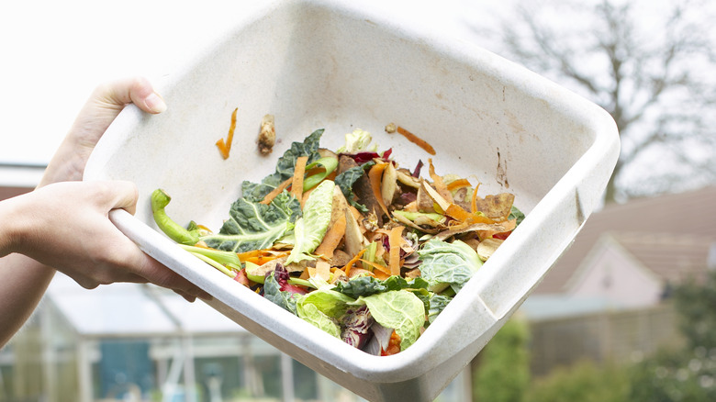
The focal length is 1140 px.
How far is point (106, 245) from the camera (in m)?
0.83
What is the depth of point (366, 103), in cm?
106.4
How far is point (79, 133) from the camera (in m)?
0.99
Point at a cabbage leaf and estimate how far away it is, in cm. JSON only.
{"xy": [312, 222], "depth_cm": 95.0}
